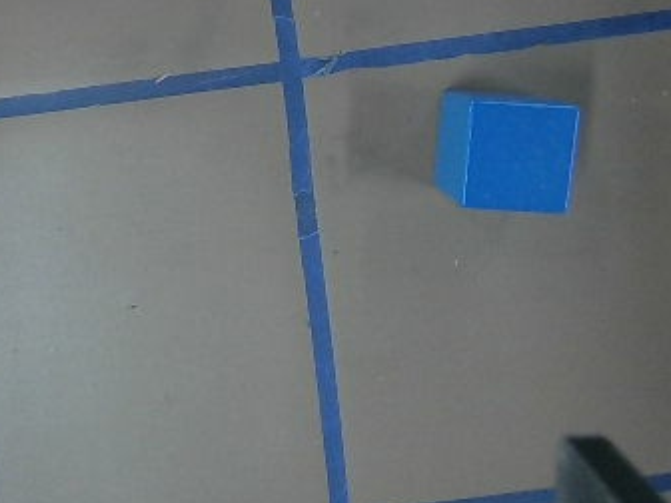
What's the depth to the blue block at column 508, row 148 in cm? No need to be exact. 41 cm.
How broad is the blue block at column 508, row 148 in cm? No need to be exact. 6 cm.
